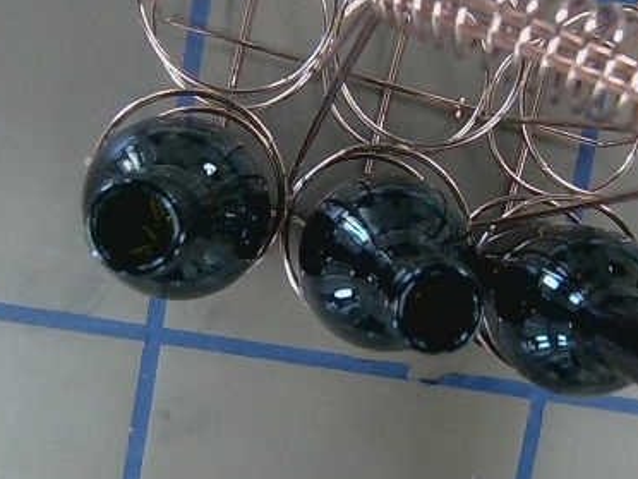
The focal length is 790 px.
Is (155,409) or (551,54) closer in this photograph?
(551,54)

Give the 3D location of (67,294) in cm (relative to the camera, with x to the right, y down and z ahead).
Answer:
(-14.5, 3.2, 46.3)

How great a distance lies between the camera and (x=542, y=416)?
483mm

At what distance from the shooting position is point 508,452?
483 mm

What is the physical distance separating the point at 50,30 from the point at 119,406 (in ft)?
0.713

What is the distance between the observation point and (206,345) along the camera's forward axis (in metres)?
0.469

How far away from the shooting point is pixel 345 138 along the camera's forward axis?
46.6cm

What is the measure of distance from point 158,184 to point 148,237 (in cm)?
1.4

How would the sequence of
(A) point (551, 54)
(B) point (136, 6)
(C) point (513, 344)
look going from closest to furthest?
(A) point (551, 54) < (C) point (513, 344) < (B) point (136, 6)

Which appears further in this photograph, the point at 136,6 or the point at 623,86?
the point at 136,6

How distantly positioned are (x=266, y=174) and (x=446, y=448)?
0.246 metres

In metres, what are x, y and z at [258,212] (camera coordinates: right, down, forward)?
(-0.023, -0.010, 0.305)

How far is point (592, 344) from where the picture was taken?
11.09 inches

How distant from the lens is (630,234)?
478 millimetres

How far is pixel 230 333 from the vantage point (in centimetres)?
46.9

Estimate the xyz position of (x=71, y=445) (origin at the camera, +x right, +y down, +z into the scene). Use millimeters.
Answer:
(-147, 122, 467)

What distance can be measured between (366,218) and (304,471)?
0.236 metres

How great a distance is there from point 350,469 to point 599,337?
24.2 cm

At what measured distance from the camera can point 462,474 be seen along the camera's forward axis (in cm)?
48.2

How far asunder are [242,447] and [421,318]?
285 millimetres

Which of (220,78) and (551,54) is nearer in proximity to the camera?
(551,54)

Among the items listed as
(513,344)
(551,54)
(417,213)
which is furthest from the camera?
(513,344)

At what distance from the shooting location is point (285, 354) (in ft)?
1.548
